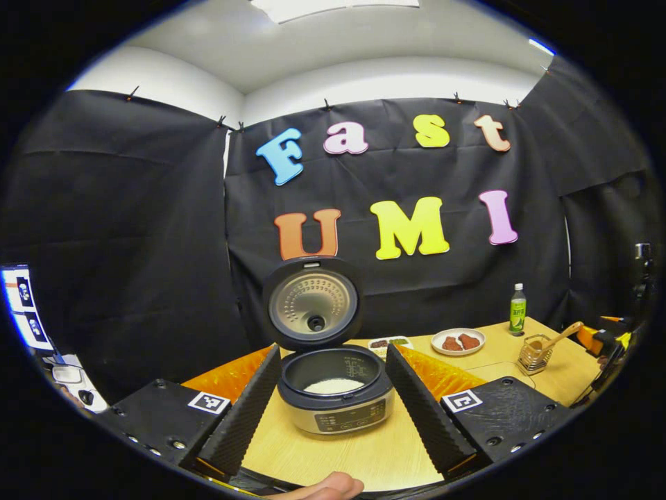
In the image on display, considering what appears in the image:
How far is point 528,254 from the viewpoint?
0.776 metres

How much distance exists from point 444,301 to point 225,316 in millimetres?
1059

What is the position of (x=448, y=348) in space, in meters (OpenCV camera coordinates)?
(0.388, 0.380, 0.603)

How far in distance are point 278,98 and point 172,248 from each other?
1.238 m

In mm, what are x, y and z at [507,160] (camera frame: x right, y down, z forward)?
(921, -544, 805)

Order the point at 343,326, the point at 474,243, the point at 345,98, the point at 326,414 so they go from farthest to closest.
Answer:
the point at 345,98, the point at 474,243, the point at 343,326, the point at 326,414

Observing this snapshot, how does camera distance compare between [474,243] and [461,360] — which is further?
[474,243]

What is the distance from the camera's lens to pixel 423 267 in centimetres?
95.0

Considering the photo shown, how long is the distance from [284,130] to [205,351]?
4.504 ft

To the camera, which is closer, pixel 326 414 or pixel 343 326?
pixel 326 414

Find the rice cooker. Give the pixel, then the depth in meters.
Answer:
(336, 396), 0.284 meters

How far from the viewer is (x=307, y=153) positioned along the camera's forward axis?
1055 mm

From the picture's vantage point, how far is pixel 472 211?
0.894m

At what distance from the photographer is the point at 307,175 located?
3.475 feet

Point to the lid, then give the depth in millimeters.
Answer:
(313, 303), 467 millimeters

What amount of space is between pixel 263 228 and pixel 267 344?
68.8 cm

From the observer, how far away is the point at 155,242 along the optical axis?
2.349 feet

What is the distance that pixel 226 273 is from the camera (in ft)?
3.295

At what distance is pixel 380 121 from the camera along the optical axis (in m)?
0.977
